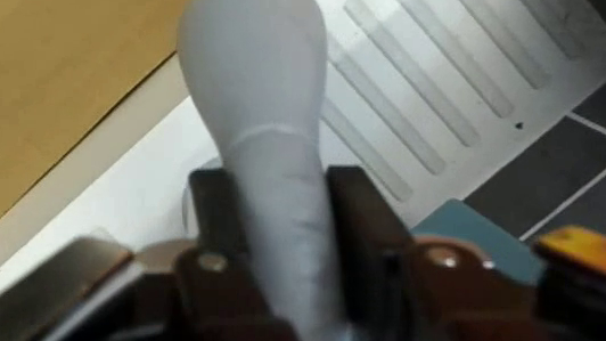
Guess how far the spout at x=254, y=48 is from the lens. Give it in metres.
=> approx. 0.19 m
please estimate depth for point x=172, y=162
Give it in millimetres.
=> approx. 364 mm
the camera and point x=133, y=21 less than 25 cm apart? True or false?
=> false
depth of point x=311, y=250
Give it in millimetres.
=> approx. 155 mm
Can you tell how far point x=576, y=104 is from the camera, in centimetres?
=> approx. 39 cm
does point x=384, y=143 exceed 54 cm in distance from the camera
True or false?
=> false
